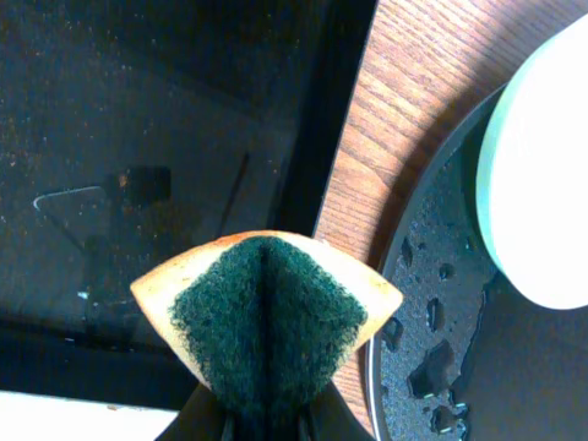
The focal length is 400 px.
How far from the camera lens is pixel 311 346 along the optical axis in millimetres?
69

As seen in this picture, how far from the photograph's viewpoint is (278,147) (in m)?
0.215

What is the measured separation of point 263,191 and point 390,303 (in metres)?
0.140

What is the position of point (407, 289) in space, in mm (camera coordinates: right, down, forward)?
(69, 42, 250)

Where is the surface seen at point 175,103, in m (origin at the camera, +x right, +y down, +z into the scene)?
(-0.059, -0.058, 0.194)

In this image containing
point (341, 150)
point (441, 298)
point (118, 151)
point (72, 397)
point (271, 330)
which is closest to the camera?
point (271, 330)

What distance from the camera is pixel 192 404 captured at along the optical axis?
0.209 ft

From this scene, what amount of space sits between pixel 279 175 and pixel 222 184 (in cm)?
3.2

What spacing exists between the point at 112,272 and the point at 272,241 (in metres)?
0.141

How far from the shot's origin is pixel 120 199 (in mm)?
188

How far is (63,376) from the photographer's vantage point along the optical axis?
161mm

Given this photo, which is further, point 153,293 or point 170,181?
point 170,181

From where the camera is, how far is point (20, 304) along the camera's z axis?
174 mm

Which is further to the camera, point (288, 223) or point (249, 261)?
point (288, 223)

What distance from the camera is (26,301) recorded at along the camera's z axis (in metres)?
0.175

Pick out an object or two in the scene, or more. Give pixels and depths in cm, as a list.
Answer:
- wet round tray (439,355): 26.3 cm
- mint plate (572,159): 27.6 cm

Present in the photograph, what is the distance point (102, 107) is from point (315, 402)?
17.1 centimetres

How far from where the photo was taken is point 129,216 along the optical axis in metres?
0.190
